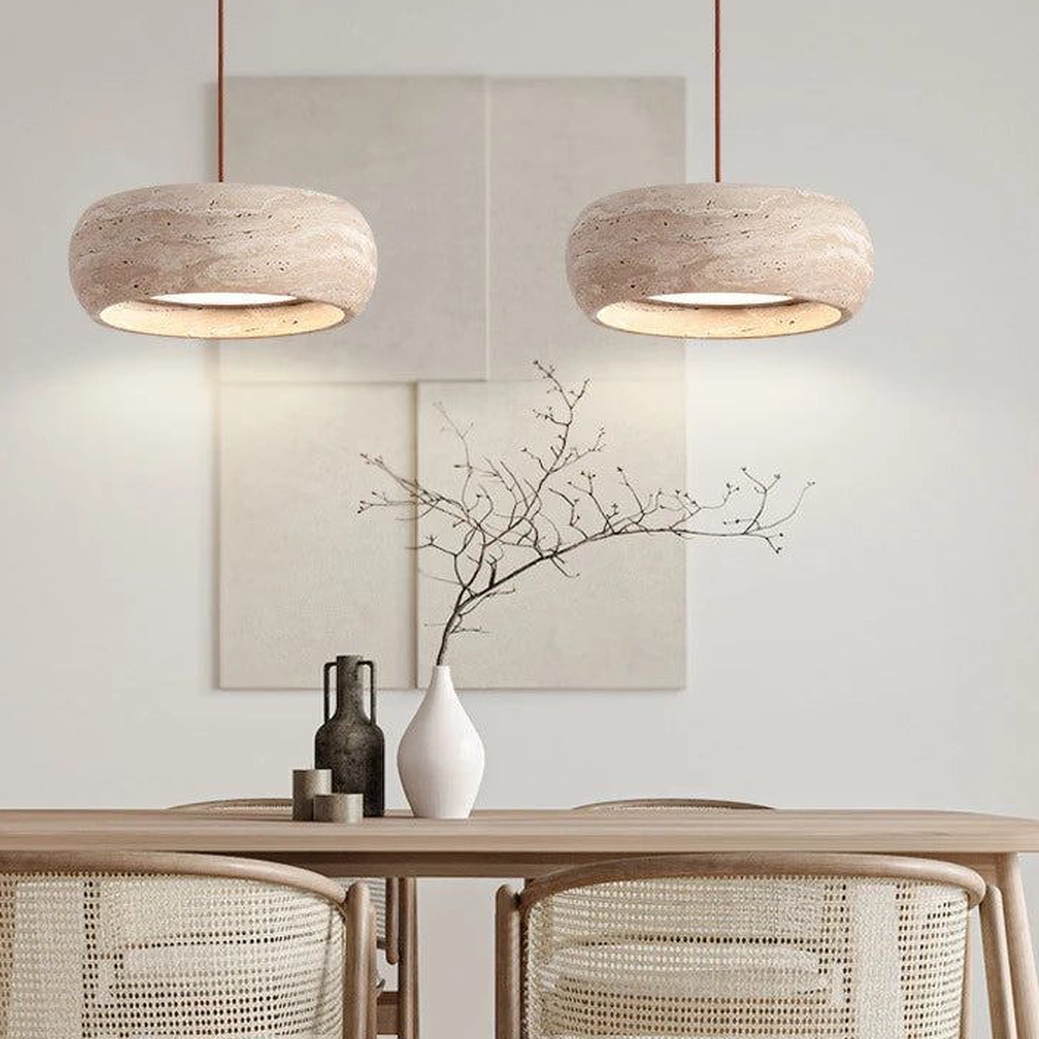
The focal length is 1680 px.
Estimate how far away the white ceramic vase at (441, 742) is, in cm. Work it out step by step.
Edge pixels: (441, 665), (440, 819)
True size ≈ 25.9 cm
Size in pixels = √((441 - 440)² + (819 - 665)²) = 154 px
Distance from the camera = focal length · true size / size in pixels = 1680 · 25.9 / 154 = 282.5 cm
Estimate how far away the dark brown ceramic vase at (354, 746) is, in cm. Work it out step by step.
Edge pixels: (364, 658), (364, 815)
True size ≈ 26.5 cm
Size in pixels = 815 - 658 = 157 px
Distance from the camera = focal length · true size / size in pixels = 1680 · 26.5 / 157 = 283.6 cm
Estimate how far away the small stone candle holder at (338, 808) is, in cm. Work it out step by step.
Edge pixels: (312, 807), (364, 809)
True size ≈ 8.3 cm
Size in pixels = √((364 - 312)² + (809 - 807)²) = 52 px
Distance from the camera = focal length · true size / size in pixels = 1680 · 8.3 / 52 = 268.2 cm
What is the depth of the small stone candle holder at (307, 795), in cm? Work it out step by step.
Edge pixels: (311, 768), (311, 821)
True size ≈ 8.8 cm
Size in pixels = 821 - 768 = 53 px
Distance from the camera = focal length · true size / size in pixels = 1680 · 8.8 / 53 = 278.9 cm
